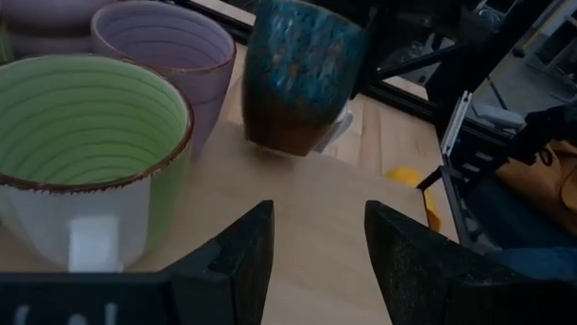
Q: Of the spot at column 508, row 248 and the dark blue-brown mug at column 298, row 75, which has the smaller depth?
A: The dark blue-brown mug at column 298, row 75
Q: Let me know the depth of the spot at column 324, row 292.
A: 225 mm
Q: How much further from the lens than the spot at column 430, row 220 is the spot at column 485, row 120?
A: 1056 mm
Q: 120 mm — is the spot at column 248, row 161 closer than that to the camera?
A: No
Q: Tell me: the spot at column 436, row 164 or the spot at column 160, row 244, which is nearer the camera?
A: The spot at column 160, row 244
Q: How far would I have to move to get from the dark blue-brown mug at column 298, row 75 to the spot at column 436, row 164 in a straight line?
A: 536 mm
